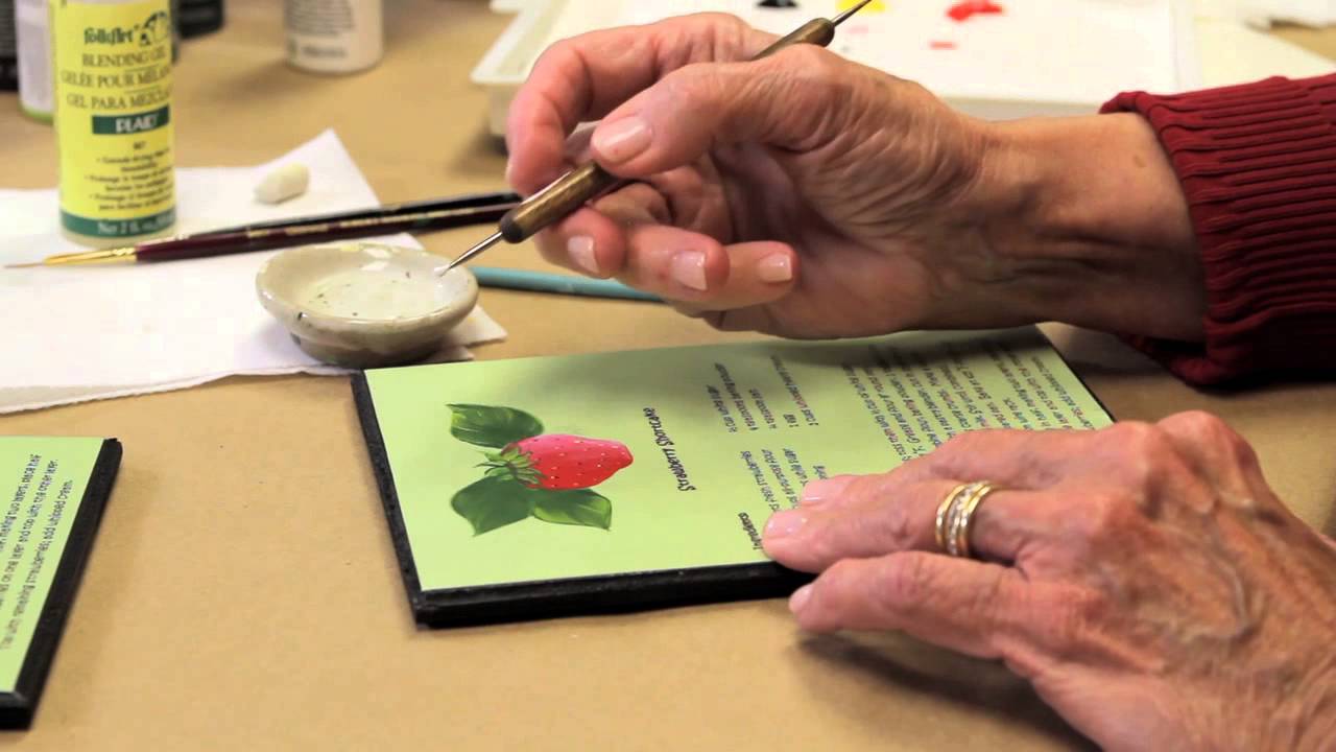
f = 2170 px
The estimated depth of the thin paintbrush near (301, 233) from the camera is 669 mm.
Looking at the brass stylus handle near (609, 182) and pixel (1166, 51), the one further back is pixel (1166, 51).
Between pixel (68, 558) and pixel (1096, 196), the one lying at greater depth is pixel (1096, 196).
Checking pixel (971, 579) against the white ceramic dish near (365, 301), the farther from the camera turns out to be the white ceramic dish near (365, 301).
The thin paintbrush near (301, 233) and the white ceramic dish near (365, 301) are 59 mm apart.
